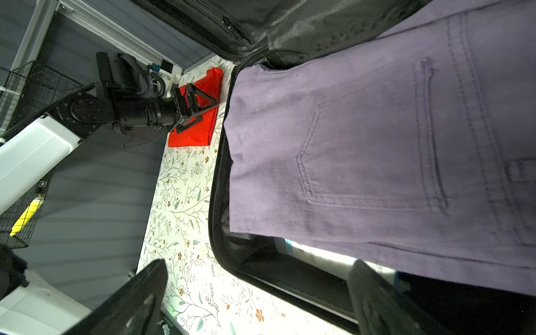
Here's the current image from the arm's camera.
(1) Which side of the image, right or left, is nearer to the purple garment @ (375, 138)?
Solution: right
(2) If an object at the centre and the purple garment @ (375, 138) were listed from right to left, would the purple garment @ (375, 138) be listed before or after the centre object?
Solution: before
